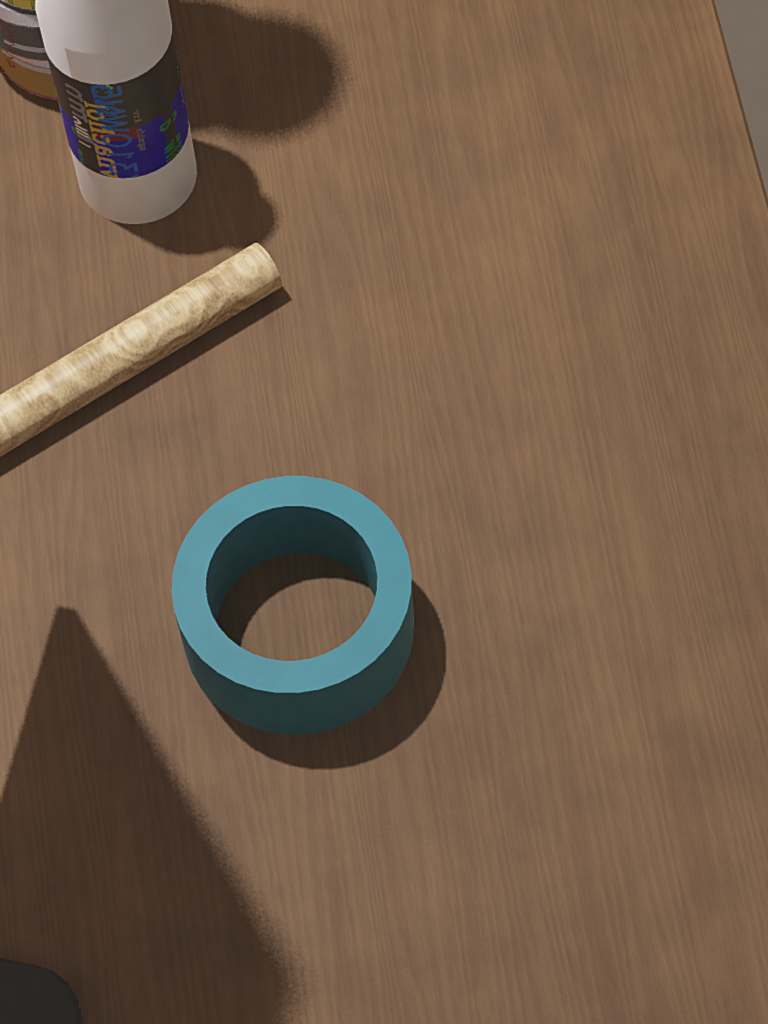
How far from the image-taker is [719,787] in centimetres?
110.9

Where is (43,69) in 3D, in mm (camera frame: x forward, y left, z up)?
(1265, 171, 223)

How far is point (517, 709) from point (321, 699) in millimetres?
94

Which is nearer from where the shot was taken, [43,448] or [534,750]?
[534,750]

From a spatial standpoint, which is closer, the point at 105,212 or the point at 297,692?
the point at 297,692

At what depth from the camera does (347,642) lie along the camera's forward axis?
1095 mm

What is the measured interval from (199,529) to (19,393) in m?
0.13

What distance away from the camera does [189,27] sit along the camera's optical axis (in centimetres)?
131.0

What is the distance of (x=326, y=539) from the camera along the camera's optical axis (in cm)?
115.1

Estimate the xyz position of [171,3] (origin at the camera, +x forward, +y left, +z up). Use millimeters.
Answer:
(1317, 111, 267)

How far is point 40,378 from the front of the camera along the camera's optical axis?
1.19 m

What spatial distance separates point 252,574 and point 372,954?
190mm

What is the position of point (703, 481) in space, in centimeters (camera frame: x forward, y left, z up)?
(117.9, -15.0, 1.4)

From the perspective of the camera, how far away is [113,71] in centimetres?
114.5

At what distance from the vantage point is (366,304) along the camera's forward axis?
1229mm

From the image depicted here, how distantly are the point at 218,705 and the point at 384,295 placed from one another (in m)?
0.23

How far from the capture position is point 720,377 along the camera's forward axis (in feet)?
3.95

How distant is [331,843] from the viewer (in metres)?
1.10

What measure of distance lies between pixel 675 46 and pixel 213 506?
1.207 ft

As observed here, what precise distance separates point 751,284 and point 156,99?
302 mm
